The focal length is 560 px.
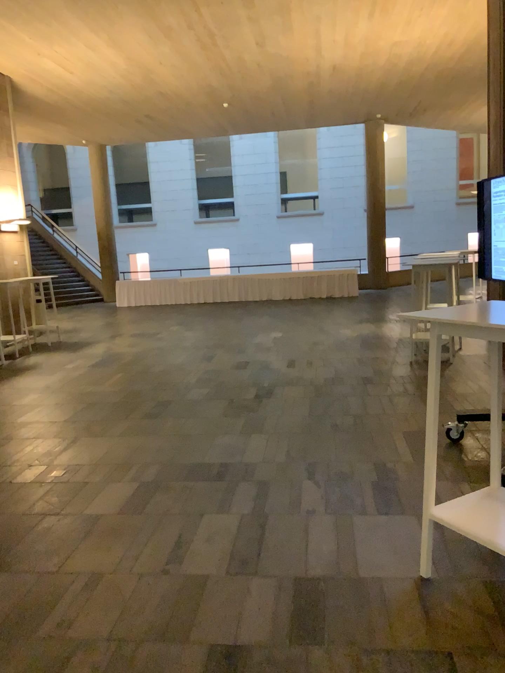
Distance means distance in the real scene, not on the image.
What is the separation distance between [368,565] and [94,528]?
4.88 ft

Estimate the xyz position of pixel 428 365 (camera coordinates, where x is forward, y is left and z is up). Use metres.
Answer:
(2.23, -0.71, -0.15)

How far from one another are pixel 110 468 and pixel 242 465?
3.03ft

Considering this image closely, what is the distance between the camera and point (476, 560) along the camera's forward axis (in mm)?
2510

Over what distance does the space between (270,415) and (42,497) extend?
6.84ft

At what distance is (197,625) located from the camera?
7.35ft

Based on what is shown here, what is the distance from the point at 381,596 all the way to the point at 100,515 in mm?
1672

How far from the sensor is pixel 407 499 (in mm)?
3166

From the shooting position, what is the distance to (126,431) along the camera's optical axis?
15.3ft

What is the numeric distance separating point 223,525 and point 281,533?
0.33 metres

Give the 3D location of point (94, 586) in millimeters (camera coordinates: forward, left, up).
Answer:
(2545, 714, -1173)

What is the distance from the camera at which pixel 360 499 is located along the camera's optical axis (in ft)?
10.6

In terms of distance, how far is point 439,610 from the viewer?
2242 mm

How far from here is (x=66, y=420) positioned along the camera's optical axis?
16.3 ft

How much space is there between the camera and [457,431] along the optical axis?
4020 millimetres

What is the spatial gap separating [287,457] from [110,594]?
174cm

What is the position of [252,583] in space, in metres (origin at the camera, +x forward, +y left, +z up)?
(2.49, -0.01, -1.13)

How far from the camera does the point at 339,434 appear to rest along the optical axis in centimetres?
437
